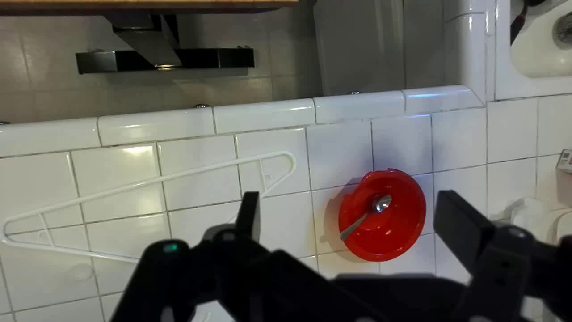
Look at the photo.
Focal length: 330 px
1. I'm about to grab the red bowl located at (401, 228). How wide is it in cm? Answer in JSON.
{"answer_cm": 15.3}
